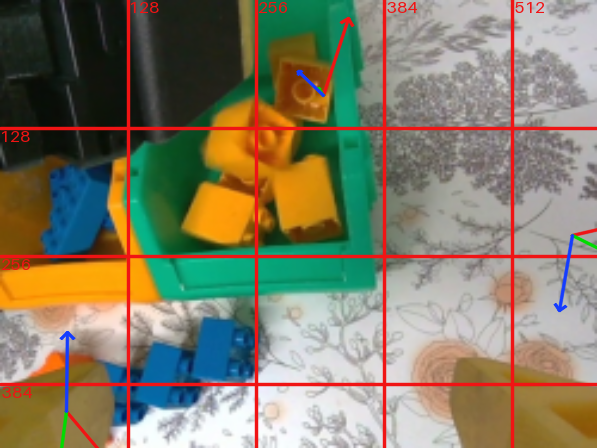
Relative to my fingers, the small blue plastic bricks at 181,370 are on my left.
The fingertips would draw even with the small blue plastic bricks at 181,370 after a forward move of 114 millimetres.
